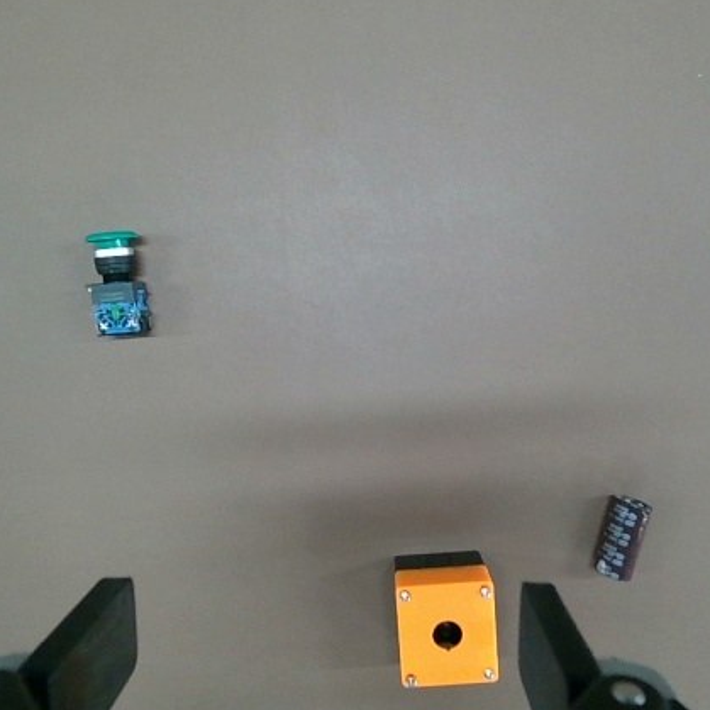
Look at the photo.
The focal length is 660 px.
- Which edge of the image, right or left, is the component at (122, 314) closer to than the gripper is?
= left
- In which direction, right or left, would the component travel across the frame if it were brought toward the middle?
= right
